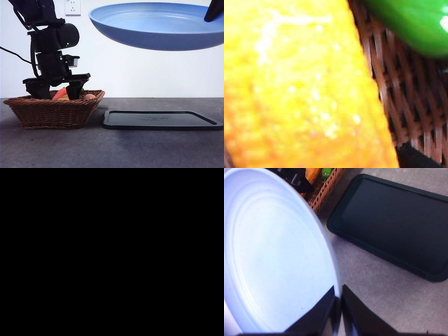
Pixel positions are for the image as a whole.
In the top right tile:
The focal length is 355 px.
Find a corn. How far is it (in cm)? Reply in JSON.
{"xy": [293, 107], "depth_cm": 8.8}
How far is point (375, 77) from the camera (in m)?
0.14
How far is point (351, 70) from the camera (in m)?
0.09
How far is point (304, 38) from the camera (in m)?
0.09
